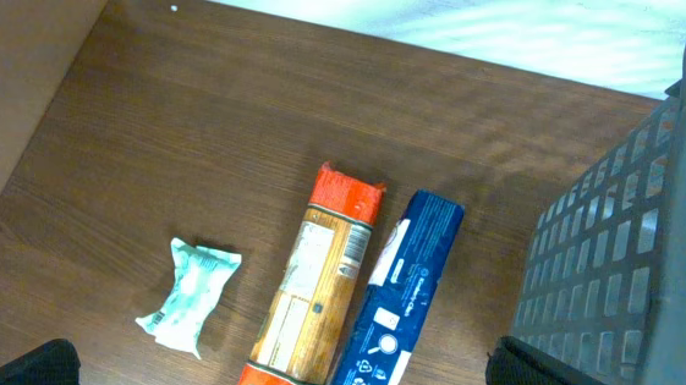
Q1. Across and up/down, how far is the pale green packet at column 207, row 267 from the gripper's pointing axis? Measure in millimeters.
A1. 104 left; 172 down

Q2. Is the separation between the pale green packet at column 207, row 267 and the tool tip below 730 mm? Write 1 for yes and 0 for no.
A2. 1

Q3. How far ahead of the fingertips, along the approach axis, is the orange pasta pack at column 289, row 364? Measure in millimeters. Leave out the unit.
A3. 230

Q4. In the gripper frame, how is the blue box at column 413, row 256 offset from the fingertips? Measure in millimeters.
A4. 113 right; 132 down; 266 forward

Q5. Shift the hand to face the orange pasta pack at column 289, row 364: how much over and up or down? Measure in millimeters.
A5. 10 left; 240 down

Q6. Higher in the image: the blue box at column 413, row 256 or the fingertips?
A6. the blue box at column 413, row 256

